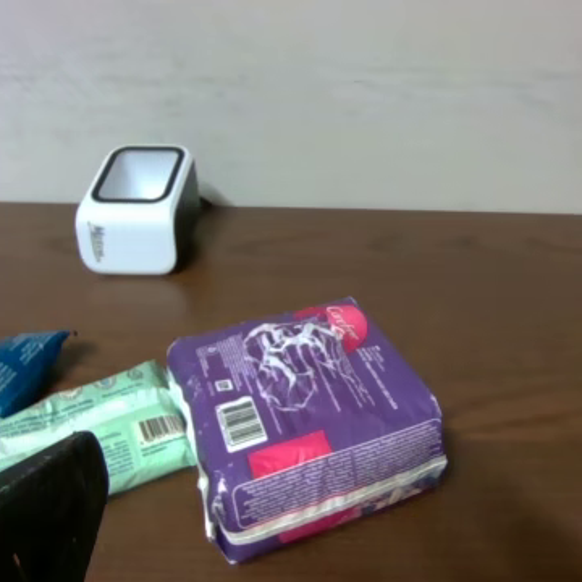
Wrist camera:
[request] A person stands in front of the camera, facing it. Which of their hands, left or right, is nearer to the packet at 120,406?
A: right
B: left
[reply] A
[request] If a robot used the packet at 120,406's position as its estimate of where the purple pack is, which way would that estimate be off in the image, left or right?
A: right
B: left
[reply] B
